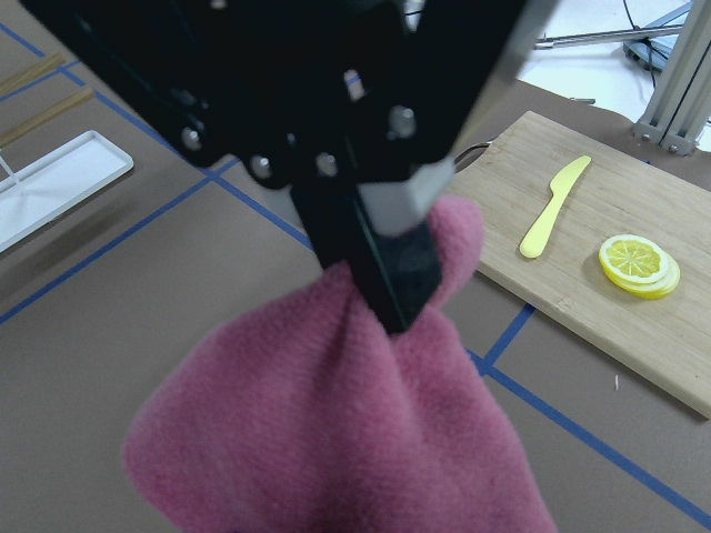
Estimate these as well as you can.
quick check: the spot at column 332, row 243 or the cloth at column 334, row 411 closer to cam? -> Pretty sure it's the spot at column 332, row 243.
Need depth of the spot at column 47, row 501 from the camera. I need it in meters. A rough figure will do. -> 0.41 meters, roughly.
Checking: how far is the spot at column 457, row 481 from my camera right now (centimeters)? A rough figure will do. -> 17 centimeters or so.
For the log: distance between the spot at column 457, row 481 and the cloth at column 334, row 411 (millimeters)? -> About 48 millimeters apart.
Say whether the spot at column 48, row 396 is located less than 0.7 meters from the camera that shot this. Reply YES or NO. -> YES.
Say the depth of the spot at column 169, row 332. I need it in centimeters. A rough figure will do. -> Around 51 centimeters.
